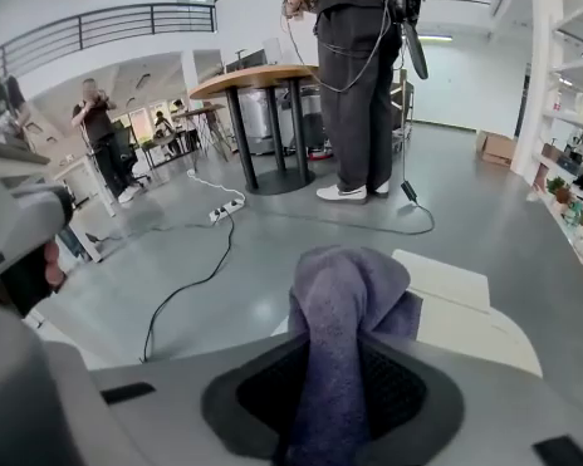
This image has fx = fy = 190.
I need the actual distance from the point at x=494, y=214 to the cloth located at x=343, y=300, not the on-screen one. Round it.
130 centimetres

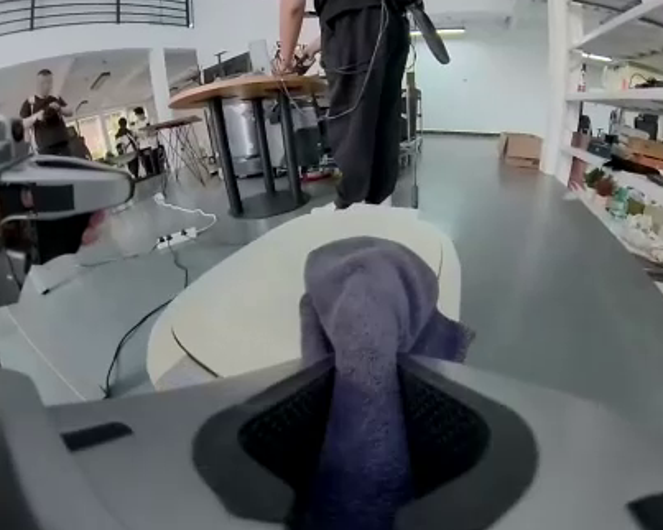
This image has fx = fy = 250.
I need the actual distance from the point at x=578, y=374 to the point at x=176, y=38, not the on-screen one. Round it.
651 centimetres

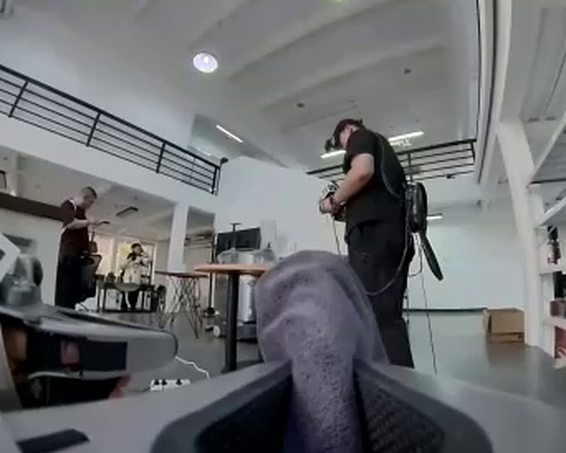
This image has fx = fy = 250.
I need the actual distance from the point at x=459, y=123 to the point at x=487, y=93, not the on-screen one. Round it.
485 centimetres

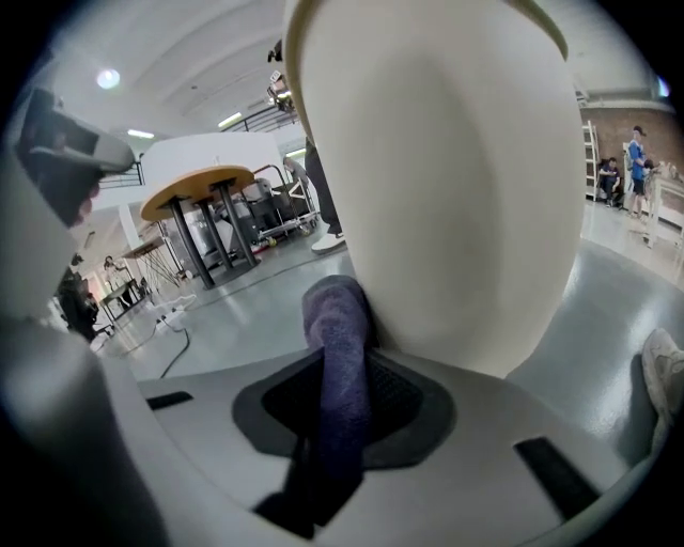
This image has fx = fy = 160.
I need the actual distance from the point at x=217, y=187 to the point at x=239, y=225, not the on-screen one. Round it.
37 centimetres

